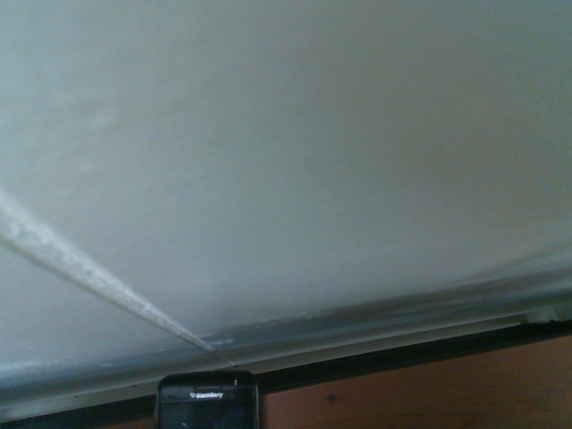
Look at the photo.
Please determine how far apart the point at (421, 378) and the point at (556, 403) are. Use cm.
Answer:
approx. 8.8 centimetres
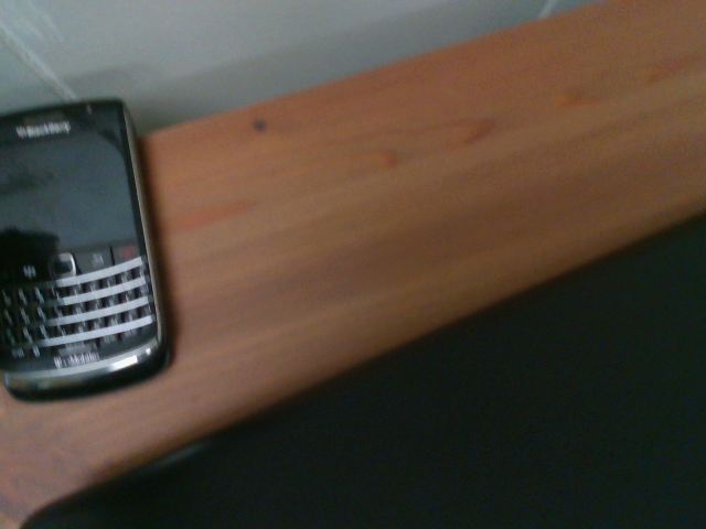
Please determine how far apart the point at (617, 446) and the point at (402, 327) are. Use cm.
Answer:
approx. 8.4 centimetres
